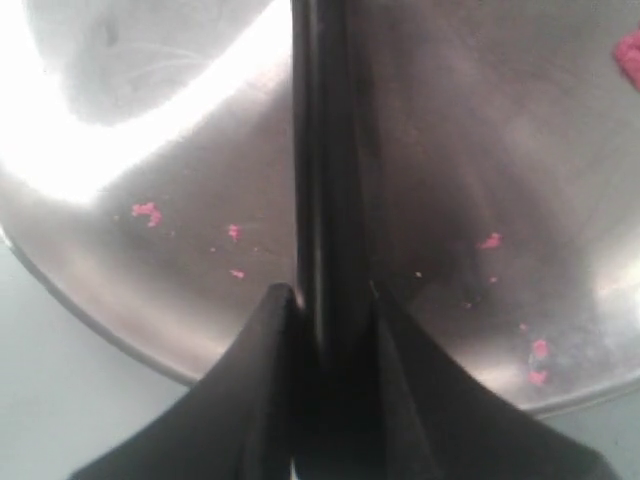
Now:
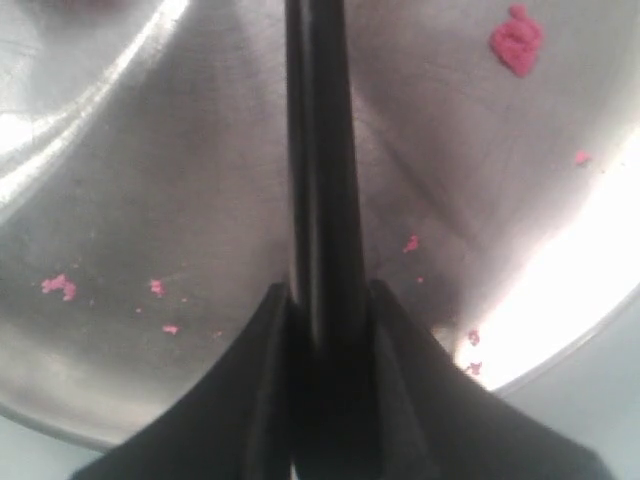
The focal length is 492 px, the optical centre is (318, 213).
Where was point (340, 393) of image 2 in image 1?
moved
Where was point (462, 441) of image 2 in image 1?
on the gripper
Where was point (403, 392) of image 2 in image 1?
on the gripper
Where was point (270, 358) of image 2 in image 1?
on the gripper
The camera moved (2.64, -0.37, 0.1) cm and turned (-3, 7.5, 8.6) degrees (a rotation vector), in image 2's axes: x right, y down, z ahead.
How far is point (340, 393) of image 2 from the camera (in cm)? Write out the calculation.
Match in image 1: it moved, so can't triangulate
Depth ~ 9.9 cm
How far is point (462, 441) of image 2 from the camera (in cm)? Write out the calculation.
Match in image 1: it moves with the camera, so can't triangulate
Depth ~ 6.3 cm
